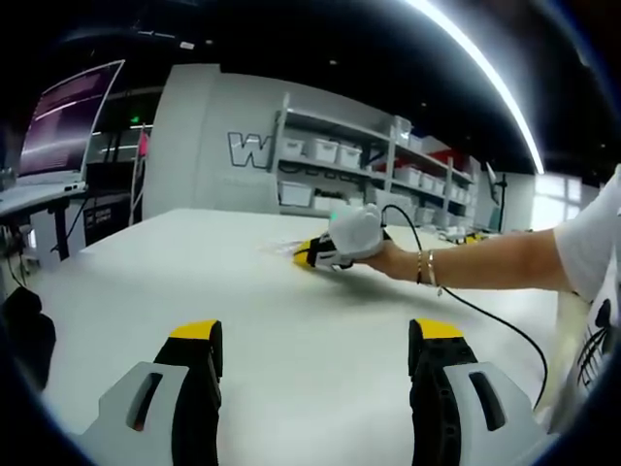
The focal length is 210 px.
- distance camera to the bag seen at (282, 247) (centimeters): 49.3
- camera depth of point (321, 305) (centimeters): 25.6
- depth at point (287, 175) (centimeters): 291.2
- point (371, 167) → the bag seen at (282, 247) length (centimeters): 285.6
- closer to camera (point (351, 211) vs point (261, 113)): point (351, 211)
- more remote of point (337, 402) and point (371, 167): point (371, 167)
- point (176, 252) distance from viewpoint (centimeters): 34.3
